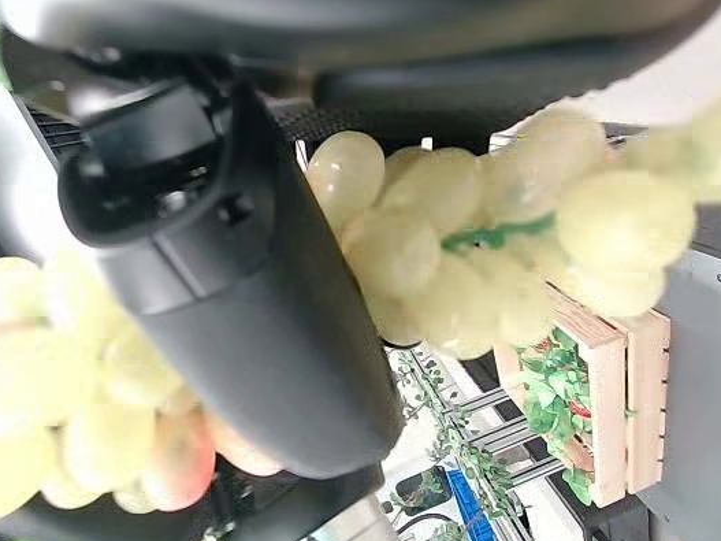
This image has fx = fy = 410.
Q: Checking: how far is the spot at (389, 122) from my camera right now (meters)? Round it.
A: 0.09 meters
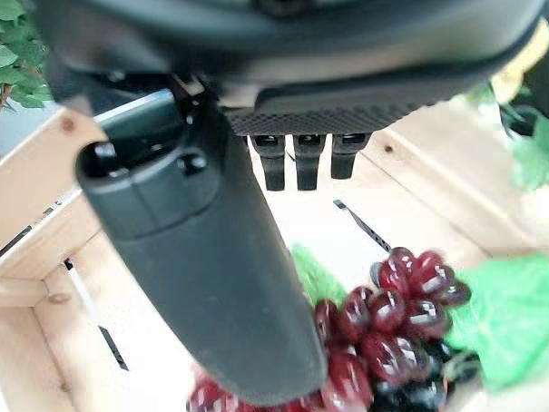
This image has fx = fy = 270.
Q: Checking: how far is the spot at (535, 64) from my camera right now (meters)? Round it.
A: 0.11 meters
